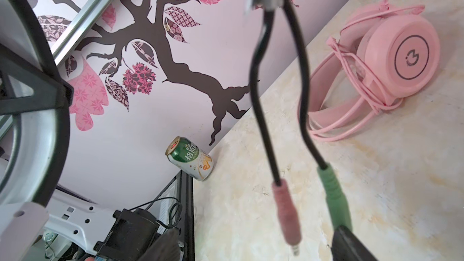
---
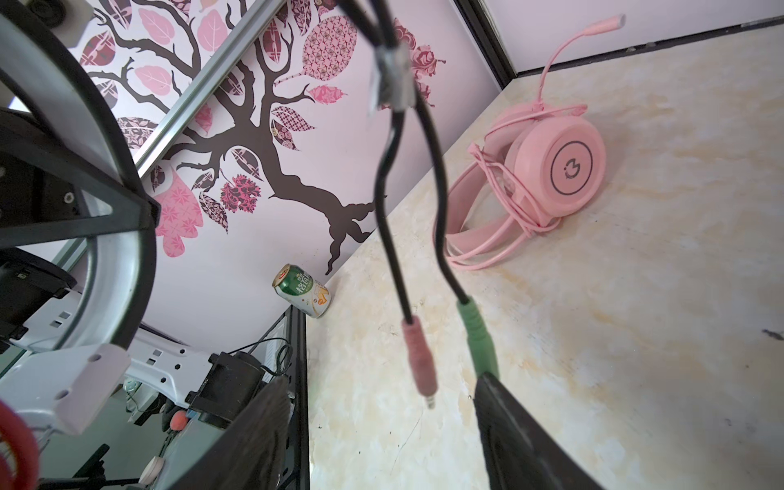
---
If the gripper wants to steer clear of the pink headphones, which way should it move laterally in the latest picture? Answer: left
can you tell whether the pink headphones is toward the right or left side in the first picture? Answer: right
